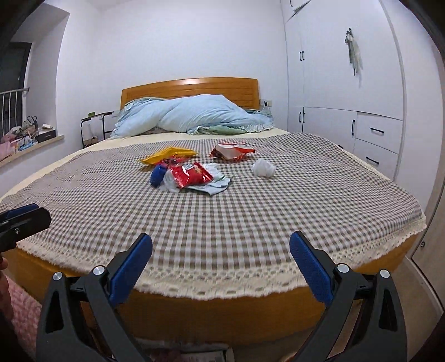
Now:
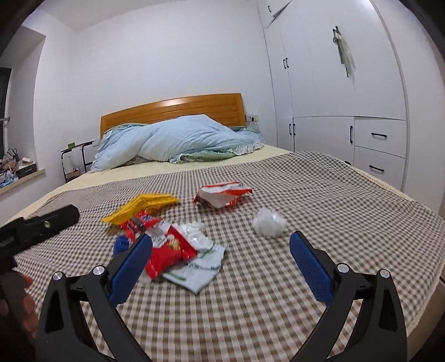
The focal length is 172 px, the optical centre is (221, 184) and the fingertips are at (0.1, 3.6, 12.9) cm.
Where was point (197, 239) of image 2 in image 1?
[213, 172]
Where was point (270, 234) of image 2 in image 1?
[264, 174]
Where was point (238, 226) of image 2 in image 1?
[241, 170]
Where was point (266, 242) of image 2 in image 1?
[260, 179]
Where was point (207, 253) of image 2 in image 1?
[218, 180]
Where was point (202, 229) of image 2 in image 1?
[216, 167]
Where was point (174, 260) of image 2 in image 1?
[196, 179]
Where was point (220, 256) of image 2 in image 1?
[227, 182]
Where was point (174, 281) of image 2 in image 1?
[196, 189]
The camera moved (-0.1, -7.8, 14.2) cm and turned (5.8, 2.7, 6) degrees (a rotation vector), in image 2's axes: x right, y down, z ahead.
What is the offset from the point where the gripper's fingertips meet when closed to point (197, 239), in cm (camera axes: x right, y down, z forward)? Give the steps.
Same point in image 1: (213, 172)
Lens distortion: too large to triangulate
Depth by eye: about 27.7 cm
Right of the camera: about -4.0 cm
Down from the camera: about 9.3 cm
From the fingertips = (right, down, depth) - fingertips = (-4.0, 9.3, 27.7) - (0.1, 3.6, 12.9) = (-4.1, 5.7, 14.8) cm
Between the fingers? no
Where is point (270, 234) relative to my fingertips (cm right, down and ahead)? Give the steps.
Same point in image 1: (264, 174)
Lens distortion: too large to triangulate
Depth by eye: about 27.6 cm
Right of the camera: about 8.4 cm
Down from the camera: about 8.5 cm
From the fingertips = (right, down, depth) - fingertips = (8.4, 8.5, 27.6) - (0.1, 3.6, 12.9) = (8.3, 4.9, 14.7) cm
Between the fingers? no
